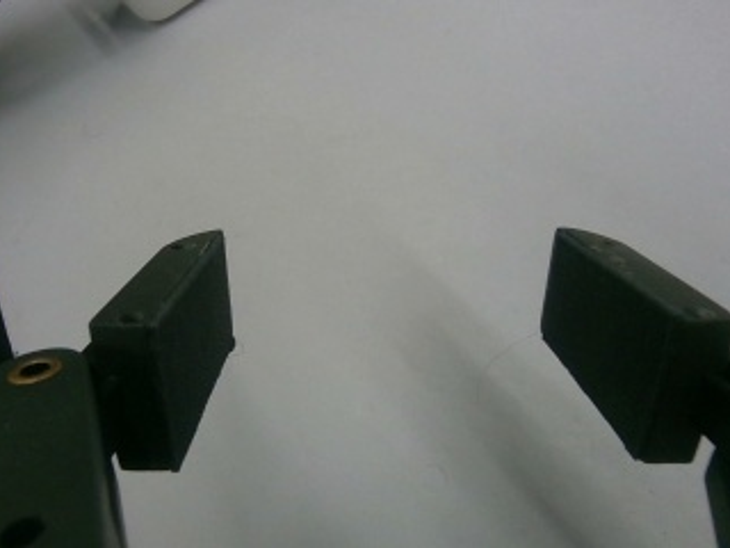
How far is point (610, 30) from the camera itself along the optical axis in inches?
8.48

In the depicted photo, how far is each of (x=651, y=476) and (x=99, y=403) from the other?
12.4 cm

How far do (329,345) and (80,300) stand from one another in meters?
0.120

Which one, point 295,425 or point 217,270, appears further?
point 295,425

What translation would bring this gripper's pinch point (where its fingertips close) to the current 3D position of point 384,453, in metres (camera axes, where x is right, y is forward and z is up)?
(-0.001, 0.030, -0.045)

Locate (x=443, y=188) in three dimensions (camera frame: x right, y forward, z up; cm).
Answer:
(3.0, 19.1, 3.3)

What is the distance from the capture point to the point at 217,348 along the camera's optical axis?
96 millimetres

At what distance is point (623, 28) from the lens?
0.703 feet

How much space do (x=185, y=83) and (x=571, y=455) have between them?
271mm

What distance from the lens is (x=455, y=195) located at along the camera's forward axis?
188 millimetres

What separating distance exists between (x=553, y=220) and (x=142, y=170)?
19.7 cm

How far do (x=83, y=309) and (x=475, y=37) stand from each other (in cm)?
21.7

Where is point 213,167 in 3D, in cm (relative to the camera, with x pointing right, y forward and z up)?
(-7.2, 23.5, 5.1)

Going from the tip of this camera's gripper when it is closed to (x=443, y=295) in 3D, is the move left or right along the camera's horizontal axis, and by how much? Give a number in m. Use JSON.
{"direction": "right", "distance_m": 0.020}

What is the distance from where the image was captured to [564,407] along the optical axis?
136 mm

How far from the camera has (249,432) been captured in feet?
0.513

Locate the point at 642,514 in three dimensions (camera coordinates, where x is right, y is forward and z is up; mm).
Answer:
(66, 118, -57)

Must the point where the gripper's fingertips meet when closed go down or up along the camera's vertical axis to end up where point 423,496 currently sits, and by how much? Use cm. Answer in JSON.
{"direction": "down", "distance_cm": 5.3}

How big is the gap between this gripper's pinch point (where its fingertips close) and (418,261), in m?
0.065

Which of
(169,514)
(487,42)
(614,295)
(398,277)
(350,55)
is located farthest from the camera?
(350,55)

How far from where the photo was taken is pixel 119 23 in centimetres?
35.1

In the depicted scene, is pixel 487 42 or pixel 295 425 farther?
pixel 487 42

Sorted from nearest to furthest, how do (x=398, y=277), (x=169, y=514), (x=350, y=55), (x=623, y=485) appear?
(x=623, y=485) < (x=169, y=514) < (x=398, y=277) < (x=350, y=55)

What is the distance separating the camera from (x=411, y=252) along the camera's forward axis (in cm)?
17.9

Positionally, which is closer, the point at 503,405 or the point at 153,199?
the point at 503,405

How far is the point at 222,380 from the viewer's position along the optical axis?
170mm
